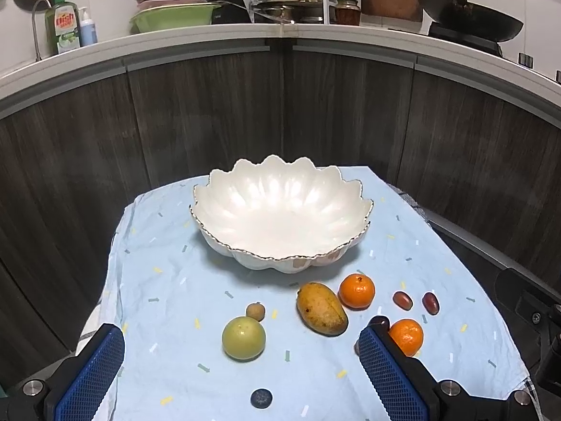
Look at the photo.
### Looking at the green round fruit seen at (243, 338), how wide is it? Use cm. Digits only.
4.6

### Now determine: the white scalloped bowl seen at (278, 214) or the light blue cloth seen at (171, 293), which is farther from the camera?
white scalloped bowl

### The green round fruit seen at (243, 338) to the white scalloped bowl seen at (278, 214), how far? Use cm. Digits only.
26.9

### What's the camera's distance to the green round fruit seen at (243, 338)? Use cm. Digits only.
29.3

